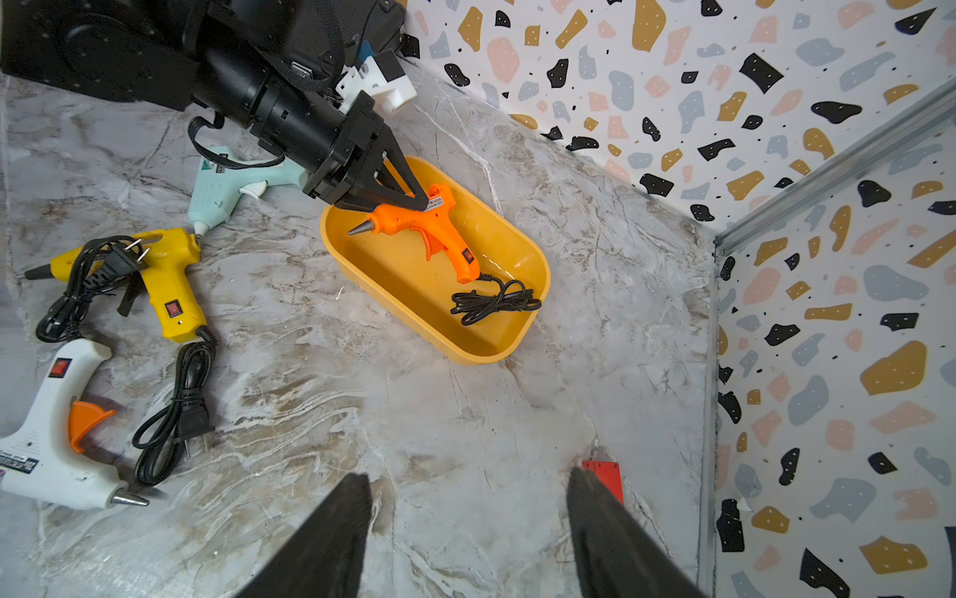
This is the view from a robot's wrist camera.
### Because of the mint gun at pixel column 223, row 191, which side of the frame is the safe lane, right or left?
Right

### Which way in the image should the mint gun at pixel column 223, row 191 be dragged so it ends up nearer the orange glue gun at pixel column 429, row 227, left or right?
Right

